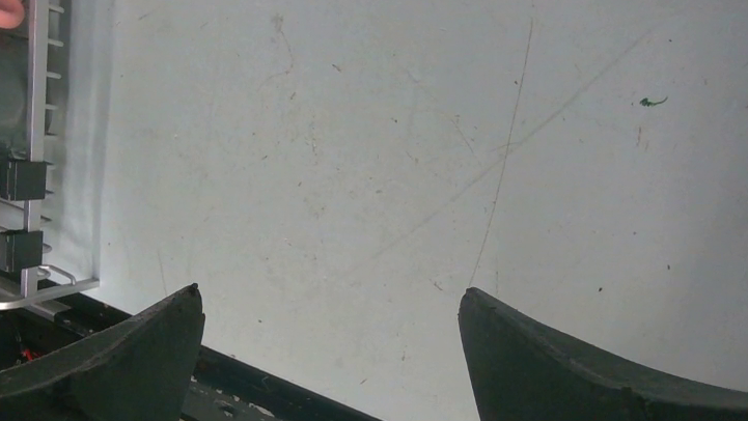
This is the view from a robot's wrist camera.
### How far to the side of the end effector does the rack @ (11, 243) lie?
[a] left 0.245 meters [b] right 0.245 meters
[a]

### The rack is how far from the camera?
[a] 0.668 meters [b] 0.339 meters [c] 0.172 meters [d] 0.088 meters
[b]

